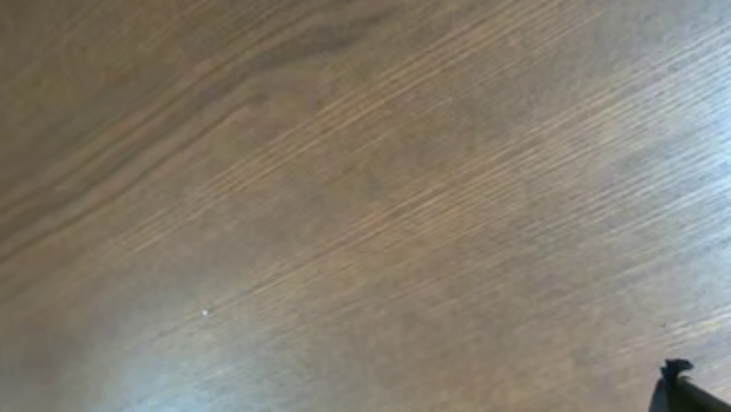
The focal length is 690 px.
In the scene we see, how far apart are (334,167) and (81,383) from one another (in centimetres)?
19.0

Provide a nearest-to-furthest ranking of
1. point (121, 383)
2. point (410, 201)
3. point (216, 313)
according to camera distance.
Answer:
point (410, 201), point (216, 313), point (121, 383)

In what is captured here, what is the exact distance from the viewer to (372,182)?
0.293 meters

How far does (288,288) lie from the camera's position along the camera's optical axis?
1.052ft

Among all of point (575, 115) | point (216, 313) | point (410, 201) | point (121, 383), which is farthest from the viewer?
point (121, 383)

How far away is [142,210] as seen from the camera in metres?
0.311

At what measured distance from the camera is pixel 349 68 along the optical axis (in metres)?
0.273

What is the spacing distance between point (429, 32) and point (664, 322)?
0.531ft

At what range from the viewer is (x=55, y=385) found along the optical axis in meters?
0.364

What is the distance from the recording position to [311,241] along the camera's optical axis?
1.014 ft

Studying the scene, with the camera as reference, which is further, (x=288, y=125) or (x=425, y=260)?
(x=425, y=260)

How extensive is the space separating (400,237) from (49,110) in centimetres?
16.6

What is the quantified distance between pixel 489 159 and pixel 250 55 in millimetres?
106

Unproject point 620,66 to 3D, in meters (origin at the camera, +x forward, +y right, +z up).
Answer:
(0.263, 0.095, 0.053)

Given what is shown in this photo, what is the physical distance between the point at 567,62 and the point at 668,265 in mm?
98

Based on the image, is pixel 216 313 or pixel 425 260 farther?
pixel 216 313

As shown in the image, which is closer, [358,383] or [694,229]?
[694,229]

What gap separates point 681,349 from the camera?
0.314 m

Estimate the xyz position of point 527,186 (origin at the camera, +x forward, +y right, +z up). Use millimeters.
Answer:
(288, 66, 8)

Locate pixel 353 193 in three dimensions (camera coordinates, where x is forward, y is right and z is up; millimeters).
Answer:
(297, -6, 6)

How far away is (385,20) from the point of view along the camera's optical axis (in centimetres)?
26.3

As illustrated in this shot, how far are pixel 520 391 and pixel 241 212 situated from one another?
155 mm

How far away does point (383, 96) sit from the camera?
27.6cm
